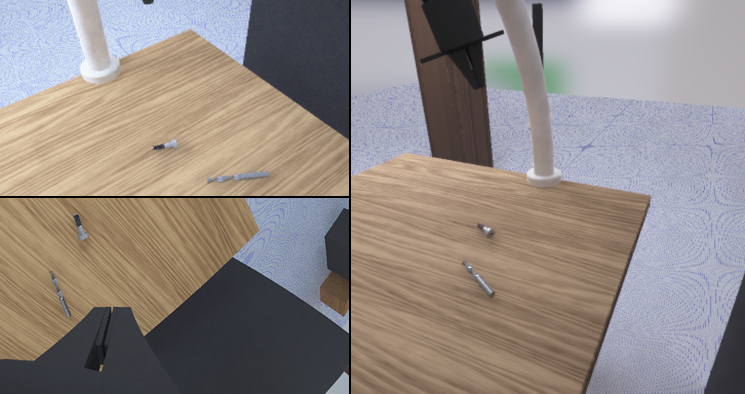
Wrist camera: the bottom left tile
If I wanted my jaws lined up with the bolt, how far would I slide sideways? Use a full sentence.
Answer: To be in line with the bolt, the fingertips should slide 3.4 in to the left.
Can you confirm the drill bit lies to the right of the end effector? (Y/N)
Answer: N
From the hand camera, give the bolt's vertical offset from the gripper centerline. Use a full sentence.
Answer: To bring the jaws onto the bolt vertically in the wrist view, the gripper should travel 0.4 in up.
